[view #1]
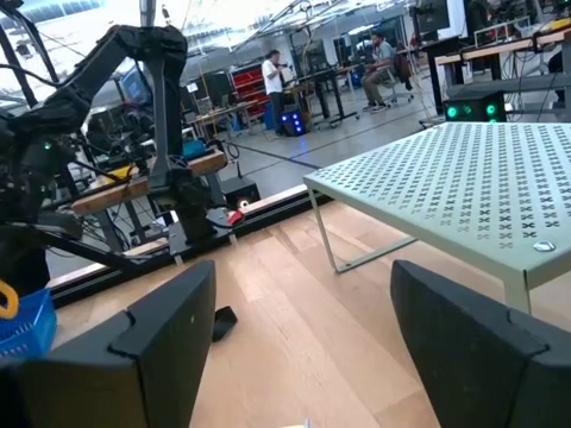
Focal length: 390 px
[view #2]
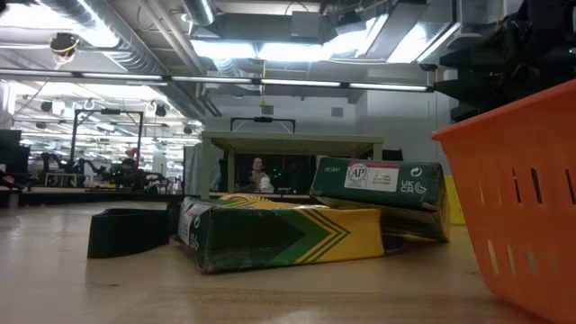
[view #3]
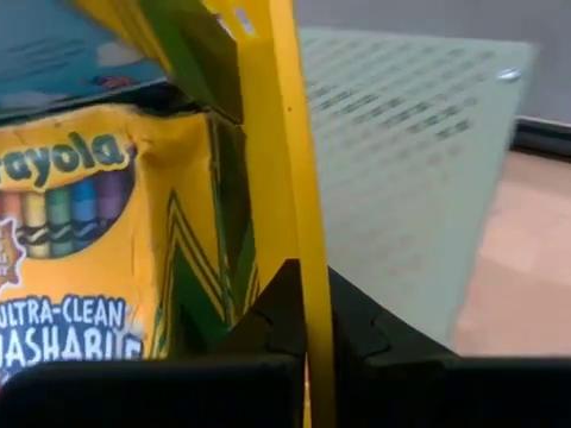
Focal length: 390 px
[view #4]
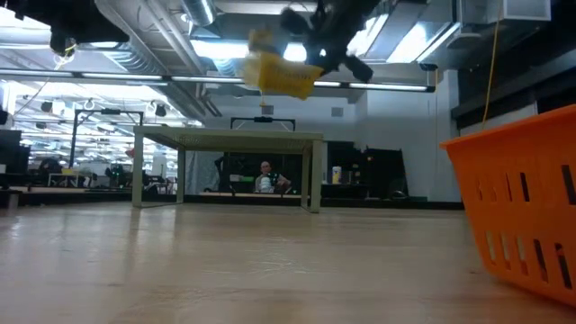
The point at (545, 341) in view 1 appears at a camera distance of 6.3 cm.
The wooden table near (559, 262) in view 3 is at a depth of 29.5 cm.
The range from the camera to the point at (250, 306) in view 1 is 49.8 cm.
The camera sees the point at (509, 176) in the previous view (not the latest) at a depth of 33.2 cm.
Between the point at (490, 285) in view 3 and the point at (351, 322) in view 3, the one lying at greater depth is the point at (490, 285) in view 3.
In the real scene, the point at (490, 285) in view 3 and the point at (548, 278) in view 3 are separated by 4.0 cm, point to point.
